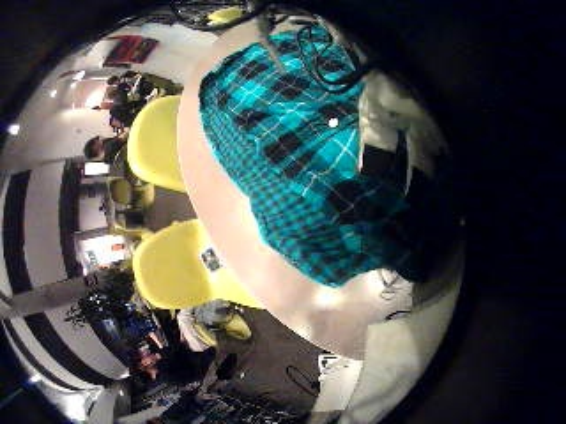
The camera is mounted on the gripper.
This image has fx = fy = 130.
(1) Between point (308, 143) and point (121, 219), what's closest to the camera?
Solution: point (308, 143)
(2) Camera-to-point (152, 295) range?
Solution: ~57.1 cm
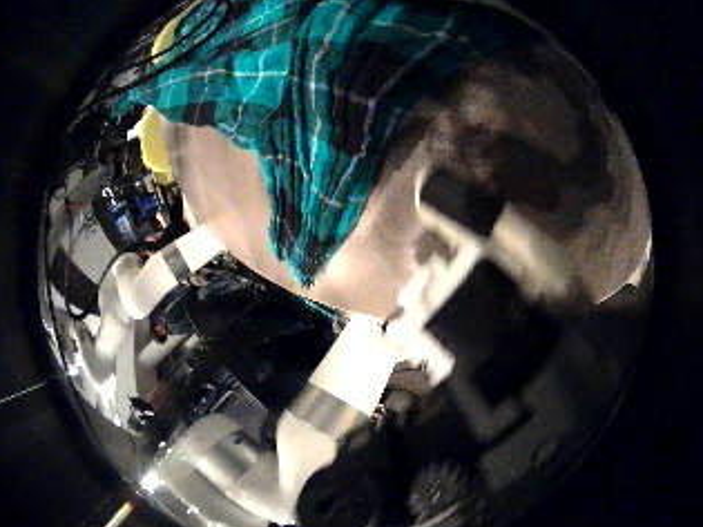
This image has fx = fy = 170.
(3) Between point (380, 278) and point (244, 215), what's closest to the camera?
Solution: point (380, 278)
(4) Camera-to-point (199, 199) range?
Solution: ~19.9 cm
